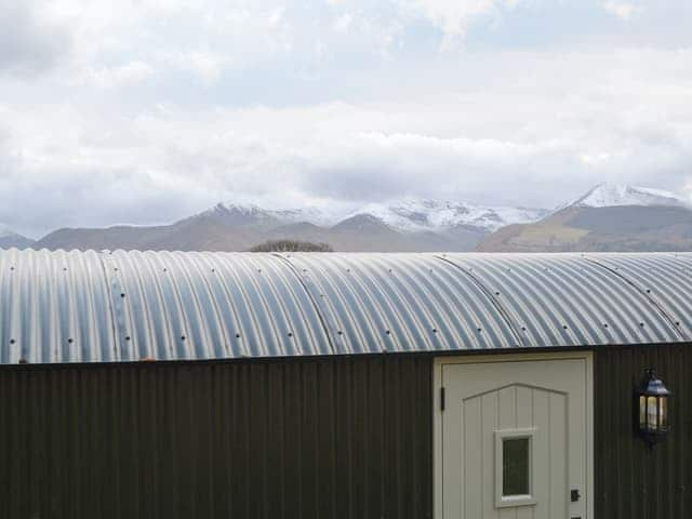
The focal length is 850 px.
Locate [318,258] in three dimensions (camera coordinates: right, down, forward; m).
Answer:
(-0.35, -0.01, 10.91)

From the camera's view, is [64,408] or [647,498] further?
[647,498]

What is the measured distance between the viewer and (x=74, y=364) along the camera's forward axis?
7.70 m

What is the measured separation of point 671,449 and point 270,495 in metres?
4.75

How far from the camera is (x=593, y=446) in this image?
31.0 ft

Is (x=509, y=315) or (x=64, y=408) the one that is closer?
(x=64, y=408)

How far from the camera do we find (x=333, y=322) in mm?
8930

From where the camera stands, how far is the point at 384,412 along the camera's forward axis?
872 centimetres

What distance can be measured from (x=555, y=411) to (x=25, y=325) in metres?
5.58

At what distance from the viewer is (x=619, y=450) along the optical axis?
959 cm

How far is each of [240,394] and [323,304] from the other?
1507 millimetres

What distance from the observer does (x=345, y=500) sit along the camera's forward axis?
8.62m

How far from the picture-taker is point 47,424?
7754mm

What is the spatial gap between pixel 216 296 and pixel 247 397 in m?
1.31

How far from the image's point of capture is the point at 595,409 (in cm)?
945

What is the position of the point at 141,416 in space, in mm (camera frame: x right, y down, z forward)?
(-1929, 1481, 7988)

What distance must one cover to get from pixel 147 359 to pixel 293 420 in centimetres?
157

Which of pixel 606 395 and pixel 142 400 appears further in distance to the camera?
pixel 606 395

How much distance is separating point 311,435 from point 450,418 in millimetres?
1502

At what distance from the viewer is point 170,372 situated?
26.5 ft

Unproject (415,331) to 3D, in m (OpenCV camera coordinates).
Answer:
(0.74, 0.76, 9.00)
